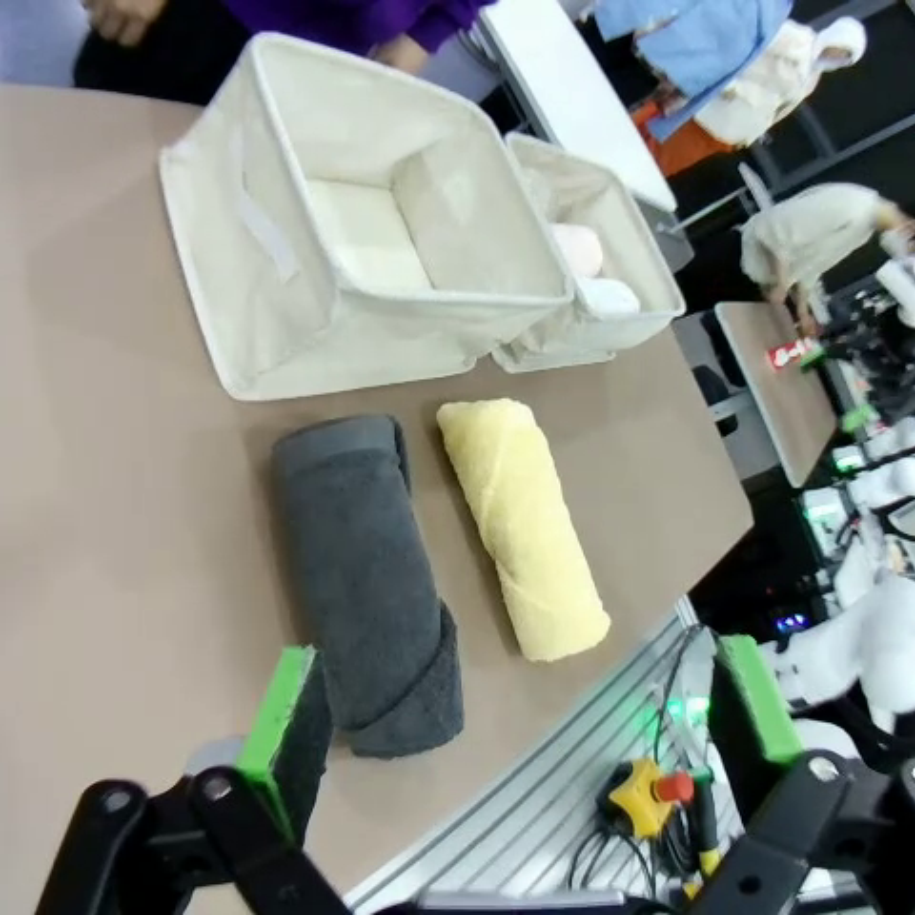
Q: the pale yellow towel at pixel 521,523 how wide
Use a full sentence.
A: A gripper closing on the pale yellow towel at pixel 521,523 needs an opening of about 7.6 centimetres.
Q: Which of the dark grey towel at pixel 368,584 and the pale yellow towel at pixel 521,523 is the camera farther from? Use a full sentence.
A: Between the dark grey towel at pixel 368,584 and the pale yellow towel at pixel 521,523, the greater distance from the camera belongs to the pale yellow towel.
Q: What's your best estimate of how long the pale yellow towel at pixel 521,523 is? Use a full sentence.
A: The span of the pale yellow towel at pixel 521,523 along its longest direction is 21.5 centimetres.
